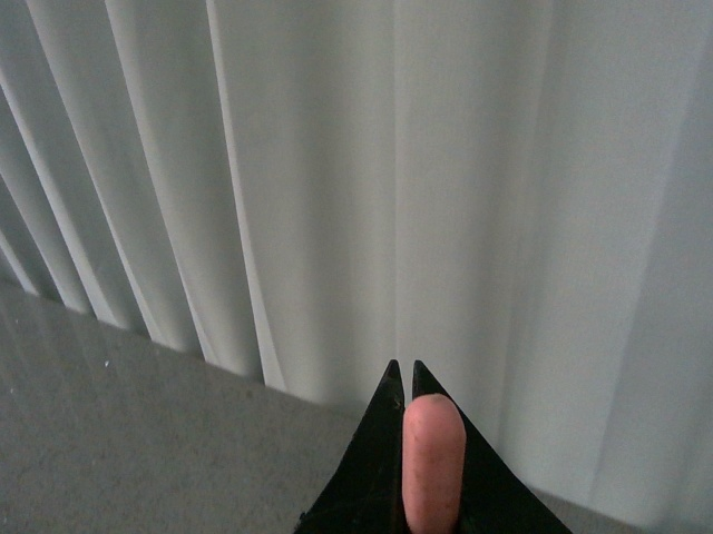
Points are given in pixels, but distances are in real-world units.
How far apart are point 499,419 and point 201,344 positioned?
1.499 feet

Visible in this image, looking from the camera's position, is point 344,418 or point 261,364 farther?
point 261,364

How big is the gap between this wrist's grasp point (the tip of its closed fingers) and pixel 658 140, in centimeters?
26.9

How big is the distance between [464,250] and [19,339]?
86.8 centimetres

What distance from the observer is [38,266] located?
878mm

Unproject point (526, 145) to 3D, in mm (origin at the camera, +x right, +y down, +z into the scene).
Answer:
(128, -97, 336)

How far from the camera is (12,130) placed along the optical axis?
2.153 feet

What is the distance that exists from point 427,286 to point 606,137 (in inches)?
7.57

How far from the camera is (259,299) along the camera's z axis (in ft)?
1.808

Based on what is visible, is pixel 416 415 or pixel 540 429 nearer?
pixel 416 415

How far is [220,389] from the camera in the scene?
66.7cm

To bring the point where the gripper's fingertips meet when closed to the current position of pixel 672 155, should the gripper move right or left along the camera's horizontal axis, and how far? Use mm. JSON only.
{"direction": "right", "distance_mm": 185}

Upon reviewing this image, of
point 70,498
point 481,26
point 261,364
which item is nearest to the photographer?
point 481,26

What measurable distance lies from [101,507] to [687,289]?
609 millimetres

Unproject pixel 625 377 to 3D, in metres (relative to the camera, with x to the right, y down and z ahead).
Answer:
(0.216, 0.085, 0.355)

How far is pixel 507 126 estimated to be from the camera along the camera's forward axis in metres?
0.329

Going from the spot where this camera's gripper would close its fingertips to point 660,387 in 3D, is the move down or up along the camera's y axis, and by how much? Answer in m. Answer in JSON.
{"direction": "down", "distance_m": 0.071}

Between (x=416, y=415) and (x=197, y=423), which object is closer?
(x=416, y=415)

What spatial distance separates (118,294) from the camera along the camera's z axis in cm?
77.2

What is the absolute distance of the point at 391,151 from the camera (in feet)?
1.201

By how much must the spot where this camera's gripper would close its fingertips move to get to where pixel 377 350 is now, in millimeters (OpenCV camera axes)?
(17, 75, 454)

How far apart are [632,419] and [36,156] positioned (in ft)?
2.685

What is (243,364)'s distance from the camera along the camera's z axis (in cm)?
67.9

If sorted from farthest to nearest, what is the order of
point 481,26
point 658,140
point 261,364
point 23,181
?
point 23,181 → point 261,364 → point 481,26 → point 658,140

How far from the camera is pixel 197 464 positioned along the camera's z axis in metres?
0.544

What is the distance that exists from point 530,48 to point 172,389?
64.2cm

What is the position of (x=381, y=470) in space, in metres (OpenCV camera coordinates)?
(0.004, 0.029, 0.065)
